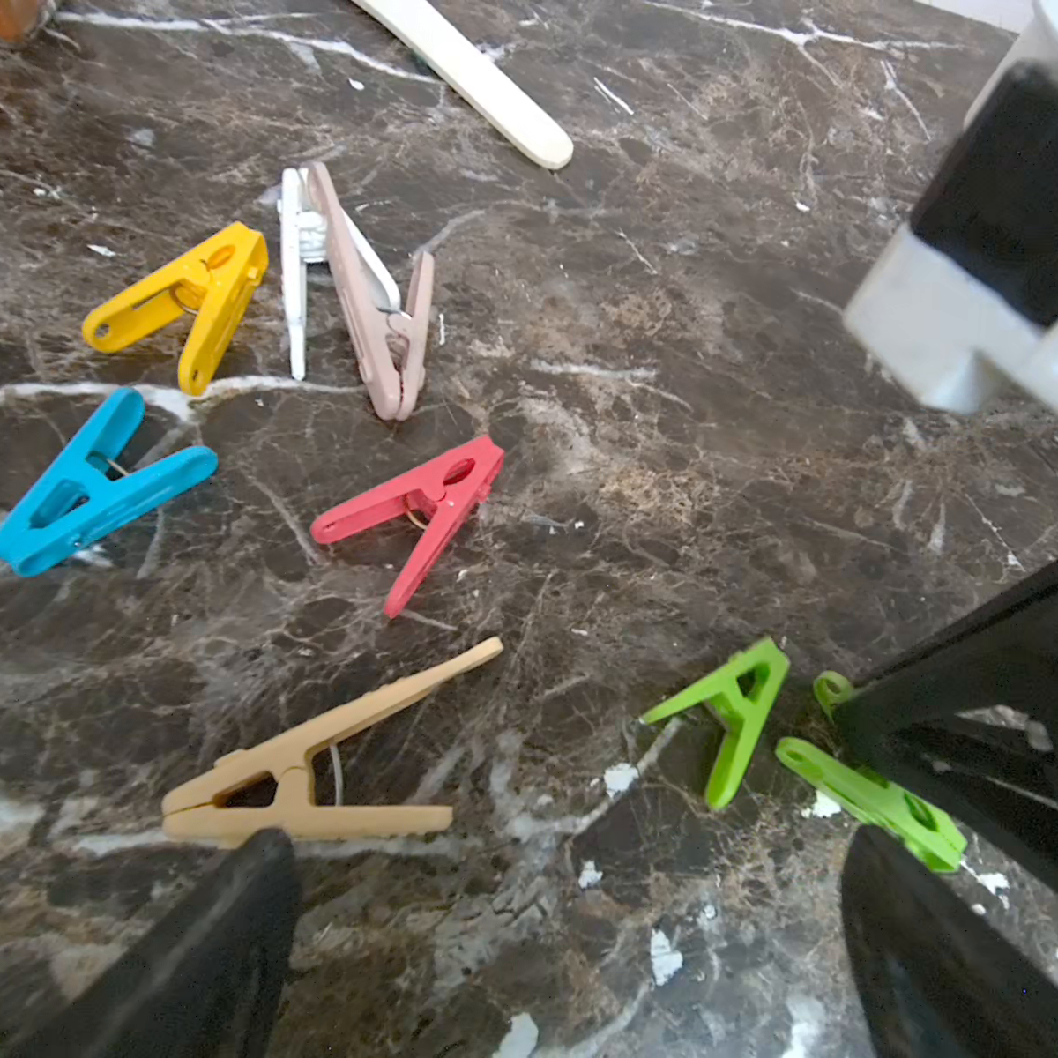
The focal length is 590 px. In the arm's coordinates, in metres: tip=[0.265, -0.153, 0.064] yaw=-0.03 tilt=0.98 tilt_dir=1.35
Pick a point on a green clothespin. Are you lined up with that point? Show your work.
Green clothespin: pixel (858, 787)
Going straight down, the gripper lands at: (500, 859)
Offset right in the image: about 0.097 m
Offset up in the image: about 0.016 m
Image right, in the arm's axes = (cos(yaw), sin(yaw)) = (cos(-0.03), sin(-0.03)) = (1.000, -0.030)
Image up, in the arm's axes = (-sin(yaw), cos(yaw)) = (0.030, 1.000)
Move = offset right * image right + offset up * image up = 0.097 * (1.000, -0.030) + 0.016 * (0.030, 1.000) = (0.097, 0.013) m
New position = tip + move = (0.265, -0.153) + (0.097, 0.013) = (0.362, -0.140) m
Length of the move = sqrt(0.097^2 + 0.013^2) = 0.098 m
Lined up (within 0.02 m)? 0.098 >= 0.02, so no
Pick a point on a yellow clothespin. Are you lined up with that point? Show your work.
Yellow clothespin: pixel (205, 284)
Going straight down, the gripper lands at: (500, 859)
Offset right in the image: about -0.097 m
Offset up in the image: about 0.139 m
Image right, in the arm's axes = (cos(yaw), sin(yaw)) = (cos(-0.03), sin(-0.03)) = (1.000, -0.030)
Image up, in the arm's axes = (-sin(yaw), cos(yaw)) = (0.030, 1.000)
Move = offset right * image right + offset up * image up = -0.097 * (1.000, -0.030) + 0.139 * (0.030, 1.000) = (-0.093, 0.142) m
New position = tip + move = (0.265, -0.153) + (-0.093, 0.142) = (0.172, -0.011) m
Length of the move = sqrt((-0.093)^2 + 0.142^2) = 0.170 m
Lined up (within 0.02 m)? 0.170 >= 0.02, so no
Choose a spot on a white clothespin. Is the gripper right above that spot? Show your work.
White clothespin: pixel (300, 218)
Going straight down, the gripper lands at: (500, 859)
Offset right in the image: about -0.076 m
Offset up in the image: about 0.170 m
Image right, in the arm's axes = (cos(yaw), sin(yaw)) = (cos(-0.03), sin(-0.03)) = (1.000, -0.030)
Image up, in the arm's axes = (-sin(yaw), cos(yaw)) = (0.030, 1.000)
Move = offset right * image right + offset up * image up = -0.076 * (1.000, -0.030) + 0.170 * (0.030, 1.000) = (-0.071, 0.172) m
New position = tip + move = (0.265, -0.153) + (-0.071, 0.172) = (0.194, 0.019) m
Length of the move = sqrt((-0.071)^2 + 0.172^2) = 0.186 m
Lined up (within 0.02 m)? 0.186 >= 0.02, so no
